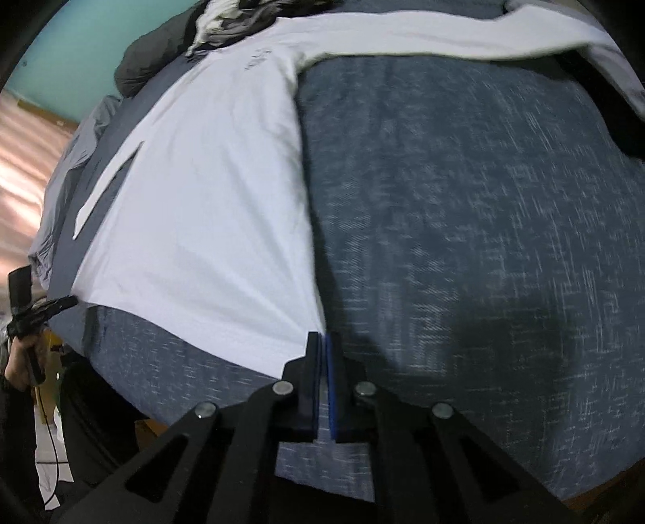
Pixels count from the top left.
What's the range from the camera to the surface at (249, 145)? 218 mm.
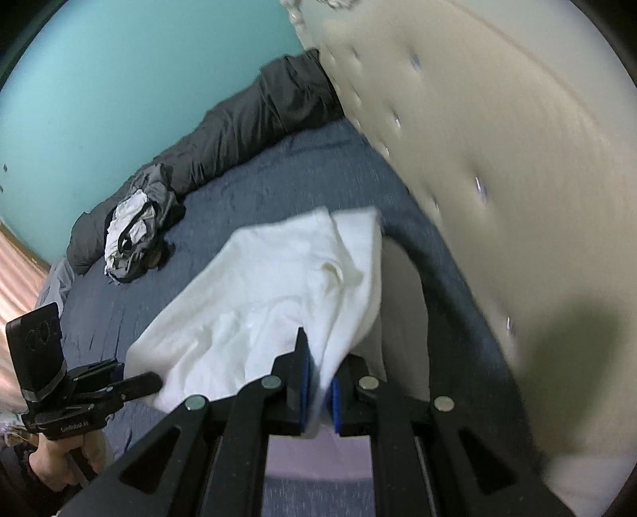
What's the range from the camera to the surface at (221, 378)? 144 mm.
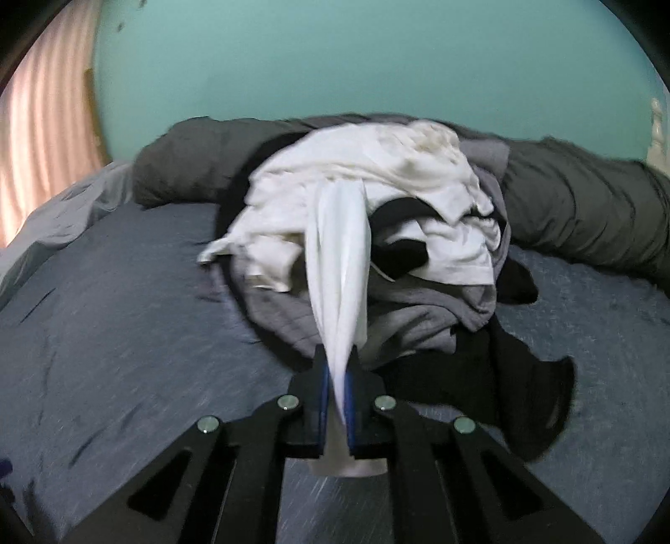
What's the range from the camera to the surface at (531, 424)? 145 mm.
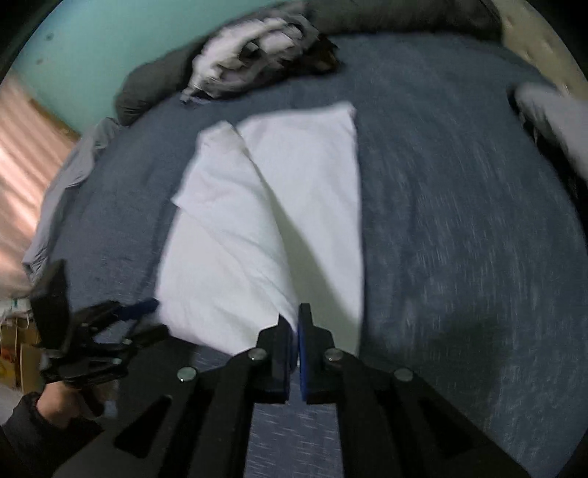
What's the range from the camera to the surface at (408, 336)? 159 mm.
